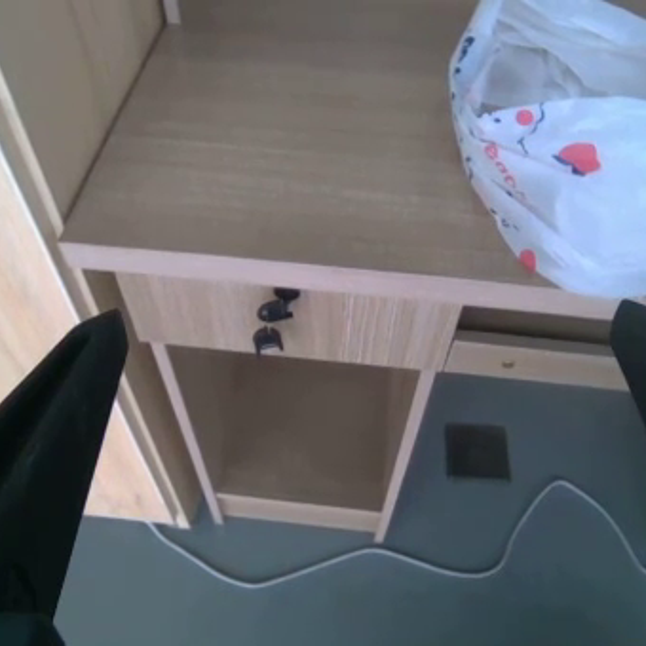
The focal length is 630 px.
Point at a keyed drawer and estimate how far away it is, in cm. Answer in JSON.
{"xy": [352, 329], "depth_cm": 54.8}
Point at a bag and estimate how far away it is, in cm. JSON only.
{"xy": [618, 189], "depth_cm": 39.2}
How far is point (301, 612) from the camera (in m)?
0.97
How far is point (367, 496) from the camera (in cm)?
94.3
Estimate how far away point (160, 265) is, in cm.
48.7
